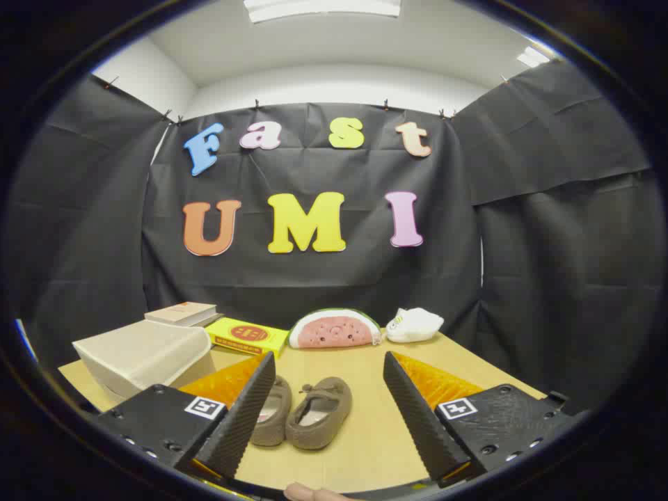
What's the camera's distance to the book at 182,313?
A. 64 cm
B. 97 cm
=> A. 64 cm
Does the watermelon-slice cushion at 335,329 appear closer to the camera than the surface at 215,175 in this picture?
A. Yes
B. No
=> A. Yes
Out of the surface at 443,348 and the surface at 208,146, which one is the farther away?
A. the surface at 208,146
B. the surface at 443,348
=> A. the surface at 208,146
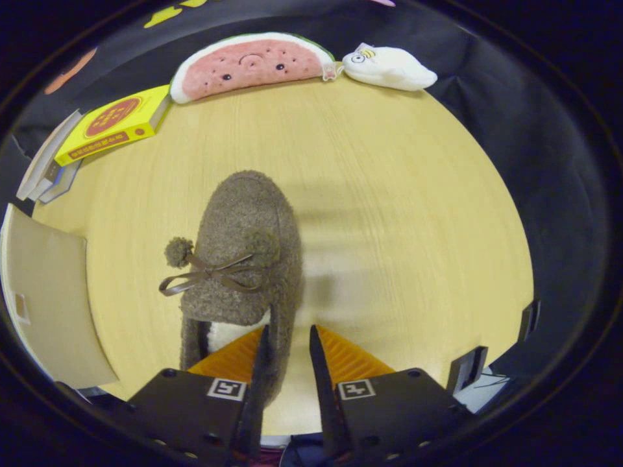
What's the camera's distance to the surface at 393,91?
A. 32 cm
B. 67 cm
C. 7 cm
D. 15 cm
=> A. 32 cm
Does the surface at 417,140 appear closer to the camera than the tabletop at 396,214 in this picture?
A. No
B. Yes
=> A. No
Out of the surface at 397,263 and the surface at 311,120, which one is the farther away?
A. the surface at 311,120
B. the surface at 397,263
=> A. the surface at 311,120
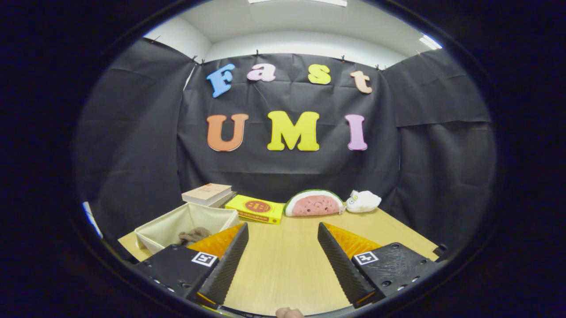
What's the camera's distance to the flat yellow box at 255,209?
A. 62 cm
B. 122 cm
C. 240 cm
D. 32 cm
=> A. 62 cm
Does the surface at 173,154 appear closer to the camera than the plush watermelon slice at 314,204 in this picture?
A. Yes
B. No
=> B. No
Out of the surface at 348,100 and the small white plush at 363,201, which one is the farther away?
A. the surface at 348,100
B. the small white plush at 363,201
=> A. the surface at 348,100
